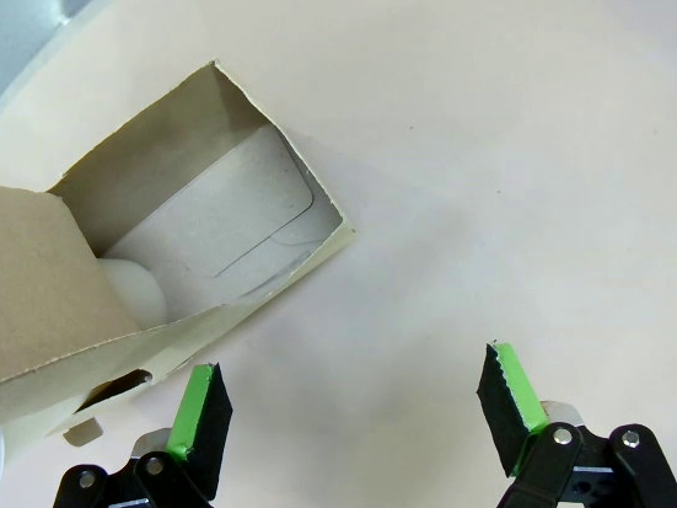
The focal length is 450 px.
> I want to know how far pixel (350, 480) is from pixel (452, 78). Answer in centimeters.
23.8 cm or so.
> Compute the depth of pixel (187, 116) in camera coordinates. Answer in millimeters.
About 184 mm.
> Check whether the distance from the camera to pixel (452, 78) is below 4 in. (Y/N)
N
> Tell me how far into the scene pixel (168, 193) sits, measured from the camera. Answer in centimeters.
Roughly 24.9 cm.
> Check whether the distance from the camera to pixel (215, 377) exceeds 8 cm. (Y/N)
Y
